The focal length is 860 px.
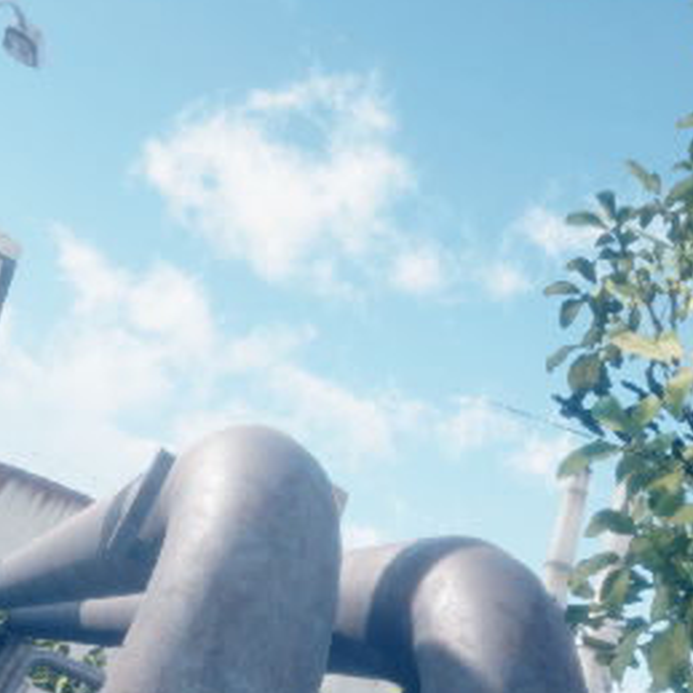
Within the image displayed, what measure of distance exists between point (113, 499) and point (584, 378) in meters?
2.55

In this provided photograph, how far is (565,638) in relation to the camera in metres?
3.21

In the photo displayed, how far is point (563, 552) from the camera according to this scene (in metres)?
71.8

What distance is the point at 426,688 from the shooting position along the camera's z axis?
3.18 meters

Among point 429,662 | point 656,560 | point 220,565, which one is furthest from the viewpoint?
point 429,662

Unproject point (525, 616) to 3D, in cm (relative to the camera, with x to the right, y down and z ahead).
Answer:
(65, 91, 317)

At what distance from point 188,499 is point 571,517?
73798 millimetres

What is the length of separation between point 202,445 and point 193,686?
1.06 m

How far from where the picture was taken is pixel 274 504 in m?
2.85

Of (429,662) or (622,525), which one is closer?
(622,525)

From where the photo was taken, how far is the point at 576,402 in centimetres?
321

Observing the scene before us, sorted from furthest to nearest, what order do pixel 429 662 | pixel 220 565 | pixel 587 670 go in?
1. pixel 587 670
2. pixel 429 662
3. pixel 220 565

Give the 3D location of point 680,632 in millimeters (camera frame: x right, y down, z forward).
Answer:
(1109, 906, 2927)

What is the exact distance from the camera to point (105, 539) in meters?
4.51

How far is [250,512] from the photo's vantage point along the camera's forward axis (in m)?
2.81

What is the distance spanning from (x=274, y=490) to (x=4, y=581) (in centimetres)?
716

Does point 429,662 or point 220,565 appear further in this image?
point 429,662

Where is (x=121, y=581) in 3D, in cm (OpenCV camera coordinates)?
(-108, 111, 464)

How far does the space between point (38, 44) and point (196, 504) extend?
28.5 ft

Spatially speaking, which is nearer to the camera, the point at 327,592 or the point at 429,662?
the point at 327,592

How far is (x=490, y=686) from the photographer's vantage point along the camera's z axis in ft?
9.74

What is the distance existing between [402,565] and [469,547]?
325 mm

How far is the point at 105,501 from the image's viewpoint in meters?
4.89
